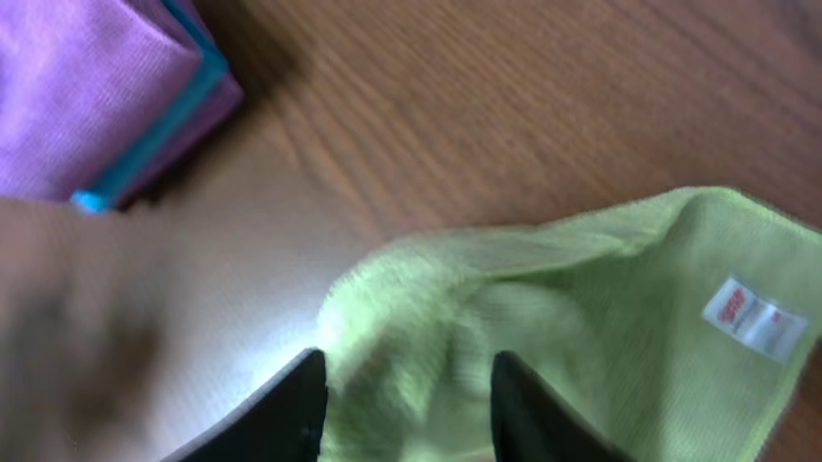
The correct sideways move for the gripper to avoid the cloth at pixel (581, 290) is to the left.
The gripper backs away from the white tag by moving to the left.
